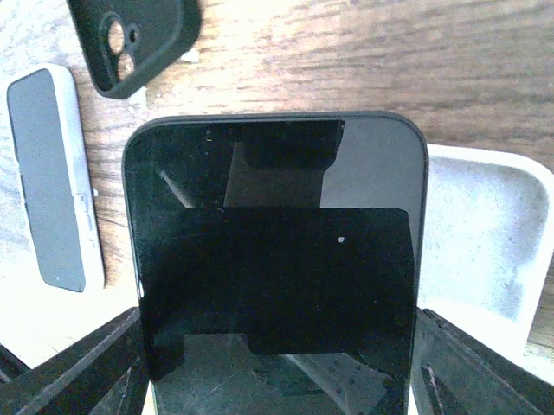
**How far away does the spot at (x=121, y=89) sit from the point where this was shot (centimetres)? Round it.**
~17 cm

**what depth is the spot at (x=489, y=302) at
Give it in centimetres. Round it.**
~10 cm

**The spot at (x=489, y=302) to the spot at (x=177, y=362), how far (centimetres)? Round it.**
~9 cm

